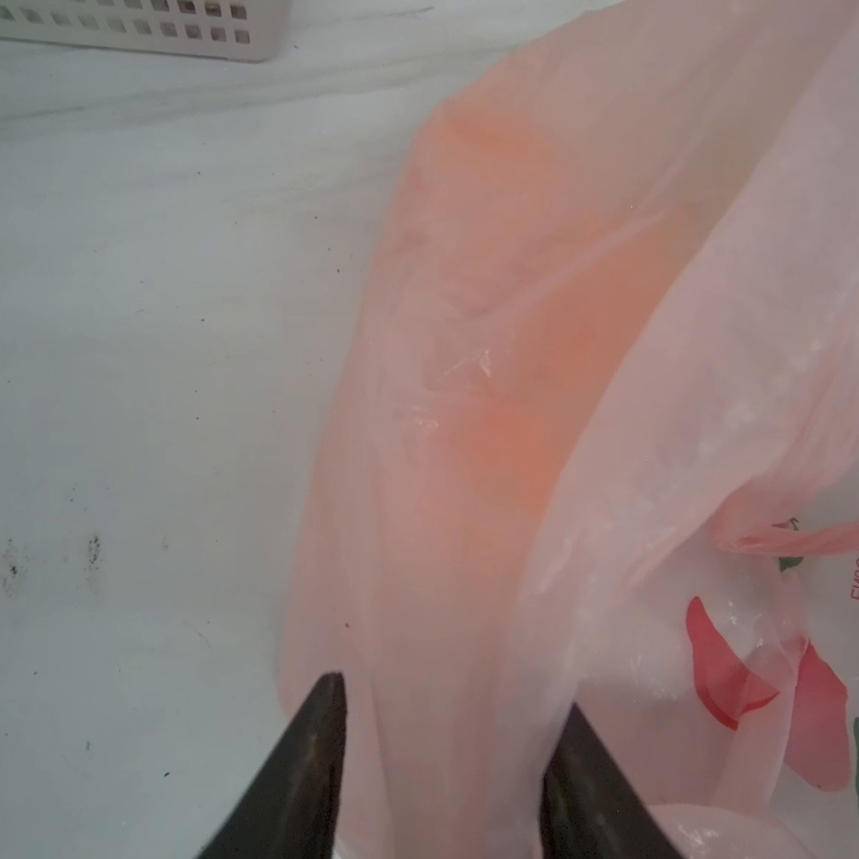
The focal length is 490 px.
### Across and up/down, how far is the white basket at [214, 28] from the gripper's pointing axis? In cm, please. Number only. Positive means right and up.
[-10.5, 14.0]

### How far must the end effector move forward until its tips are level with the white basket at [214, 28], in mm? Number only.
221

